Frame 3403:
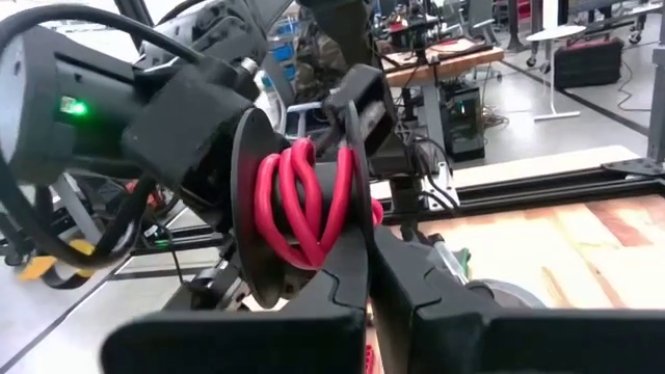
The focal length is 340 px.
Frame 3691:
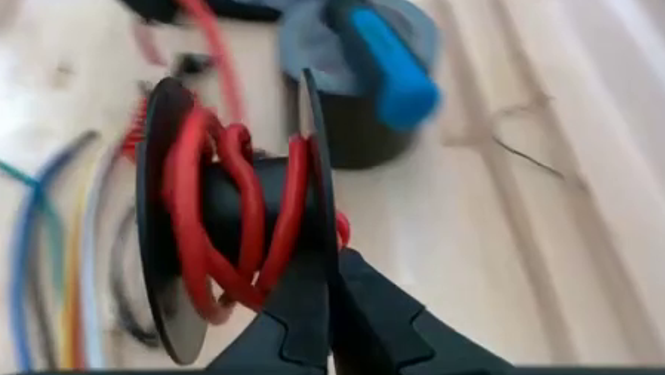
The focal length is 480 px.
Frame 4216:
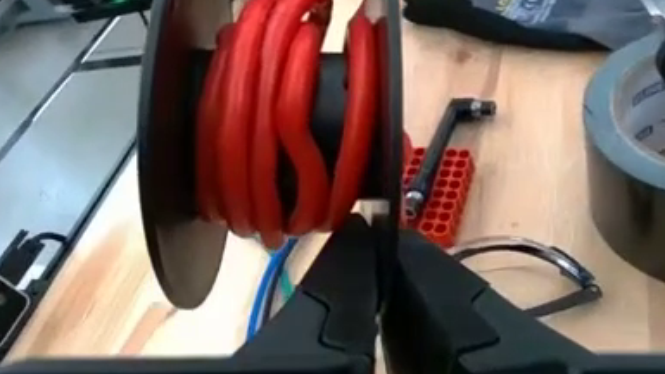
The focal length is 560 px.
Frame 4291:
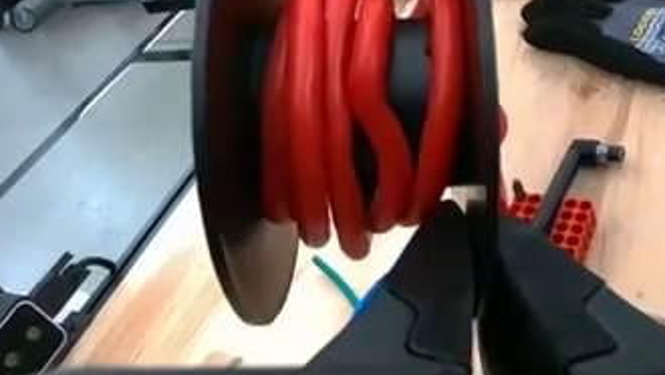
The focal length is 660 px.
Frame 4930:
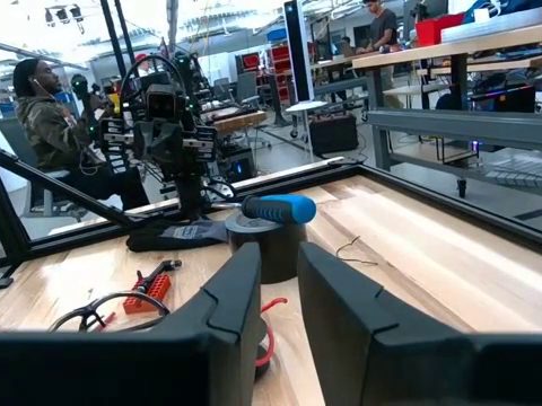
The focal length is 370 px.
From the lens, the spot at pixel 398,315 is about 6.6 cm away.
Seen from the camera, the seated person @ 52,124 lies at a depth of 226.5 cm.
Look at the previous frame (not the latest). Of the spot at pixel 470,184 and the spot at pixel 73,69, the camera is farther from the spot at pixel 73,69.
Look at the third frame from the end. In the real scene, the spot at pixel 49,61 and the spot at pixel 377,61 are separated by 302.3 cm, point to point.
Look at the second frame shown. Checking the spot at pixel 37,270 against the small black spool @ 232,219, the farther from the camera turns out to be the spot at pixel 37,270.
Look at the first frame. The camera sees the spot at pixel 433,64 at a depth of 188.5 cm.
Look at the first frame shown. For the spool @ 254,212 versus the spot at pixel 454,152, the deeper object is the spot at pixel 454,152.
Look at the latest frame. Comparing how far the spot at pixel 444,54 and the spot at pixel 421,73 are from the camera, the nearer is the spot at pixel 444,54.
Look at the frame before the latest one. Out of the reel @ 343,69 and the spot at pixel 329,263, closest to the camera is the reel @ 343,69.
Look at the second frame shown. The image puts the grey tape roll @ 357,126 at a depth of 30.5 cm.
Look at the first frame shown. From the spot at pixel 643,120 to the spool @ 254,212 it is 323.5 cm.
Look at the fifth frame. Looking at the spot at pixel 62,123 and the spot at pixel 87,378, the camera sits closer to the spot at pixel 87,378.
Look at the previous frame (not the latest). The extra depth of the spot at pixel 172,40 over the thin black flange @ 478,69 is 258.6 cm.
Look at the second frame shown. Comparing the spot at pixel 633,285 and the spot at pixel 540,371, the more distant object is the spot at pixel 633,285.
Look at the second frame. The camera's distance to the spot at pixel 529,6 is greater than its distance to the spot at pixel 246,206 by 35.0 cm.
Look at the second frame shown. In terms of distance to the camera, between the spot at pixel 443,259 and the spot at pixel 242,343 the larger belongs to the spot at pixel 443,259.
